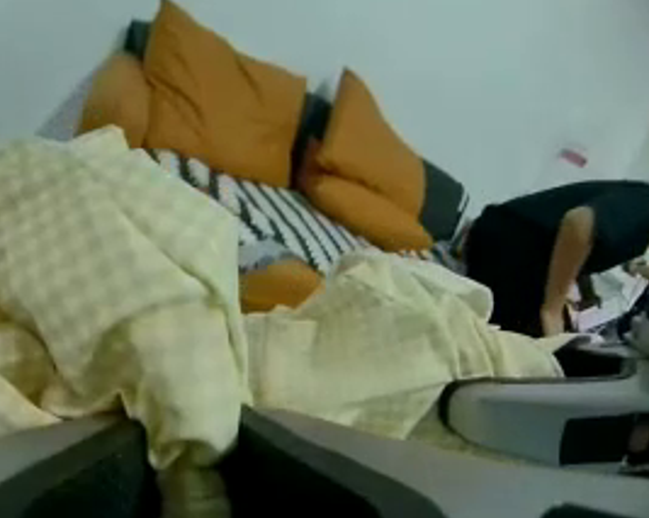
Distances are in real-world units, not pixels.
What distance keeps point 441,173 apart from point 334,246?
800 millimetres

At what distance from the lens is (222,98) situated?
775 millimetres

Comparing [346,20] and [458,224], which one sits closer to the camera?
[346,20]

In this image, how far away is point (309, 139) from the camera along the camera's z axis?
1.083 metres

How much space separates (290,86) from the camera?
97.3 centimetres

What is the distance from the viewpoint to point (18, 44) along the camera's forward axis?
650 mm

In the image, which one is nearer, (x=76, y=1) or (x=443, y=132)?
(x=76, y=1)

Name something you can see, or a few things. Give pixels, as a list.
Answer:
- person (582,246)

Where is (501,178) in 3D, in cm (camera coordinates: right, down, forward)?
(86.8, -36.5, 182.3)

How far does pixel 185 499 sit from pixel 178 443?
0.071 ft

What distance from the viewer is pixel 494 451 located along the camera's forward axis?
14.4 cm

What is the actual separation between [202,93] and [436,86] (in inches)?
38.79

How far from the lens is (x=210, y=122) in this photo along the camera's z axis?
0.751 meters

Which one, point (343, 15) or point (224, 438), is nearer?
point (224, 438)

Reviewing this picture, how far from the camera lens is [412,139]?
1455mm

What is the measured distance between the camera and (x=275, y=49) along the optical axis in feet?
3.385

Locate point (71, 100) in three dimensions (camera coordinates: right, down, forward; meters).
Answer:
(-0.690, -0.461, 0.817)

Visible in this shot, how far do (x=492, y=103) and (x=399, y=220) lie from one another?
864 mm
